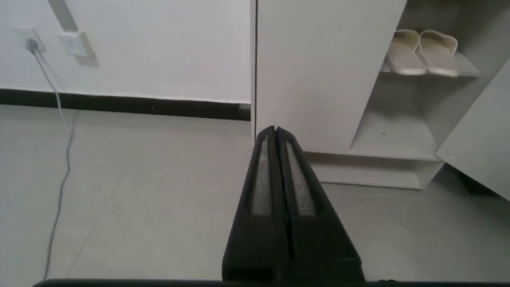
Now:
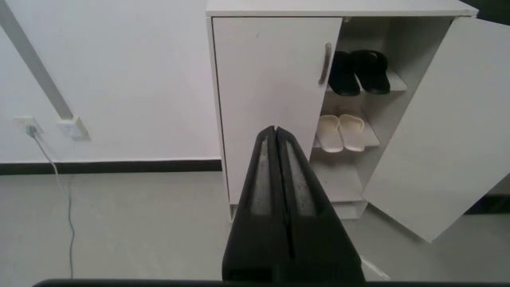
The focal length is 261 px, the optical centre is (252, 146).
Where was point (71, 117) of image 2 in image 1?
[75, 30]
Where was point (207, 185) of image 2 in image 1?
[229, 134]
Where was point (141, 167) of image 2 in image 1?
[154, 106]
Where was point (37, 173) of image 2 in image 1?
[41, 105]
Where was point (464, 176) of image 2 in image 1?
out of view
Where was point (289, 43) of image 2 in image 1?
out of view
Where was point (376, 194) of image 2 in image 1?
[462, 150]
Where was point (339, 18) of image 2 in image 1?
out of view
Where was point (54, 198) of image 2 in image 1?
[54, 132]
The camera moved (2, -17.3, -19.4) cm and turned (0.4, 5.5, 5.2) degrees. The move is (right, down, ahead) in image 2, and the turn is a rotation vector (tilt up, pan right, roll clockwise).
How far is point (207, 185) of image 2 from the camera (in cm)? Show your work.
Match in image 1: (229, 134)
Lens distortion: small
Without the rotation = (229, 134) rotated by (-0.4, -5.5, -5.2) degrees = (203, 139)
Disparity in y = 139 − 185 = -46 px
Pixels from centre = 139 − 146 = -7 px
Depth = (focal length × move down − pixels from centre × move ahead) / disparity = (261 × (-17.3) − (-7) × (-19.4)) / (-46) = (-4515.3 − 135.8) / (-46) = -4651.1 / (-46) = 101.1 cm
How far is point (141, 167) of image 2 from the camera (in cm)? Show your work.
Match in image 1: (154, 106)
Lens distortion: small
Without the rotation = (154, 106) rotated by (-0.4, -5.5, -5.2) degrees = (121, 117)
Disparity in y = 117 − 167 = -50 px
Pixels from centre = 117 − 146 = -29 px
Depth = (focal length × move down − pixels from centre × move ahead) / disparity = (261 × (-17.3) − (-29) × (-19.4)) / (-50) = (-4515.3 − 562.6) / (-50) = -5077.9 / (-50) = 101.6 cm
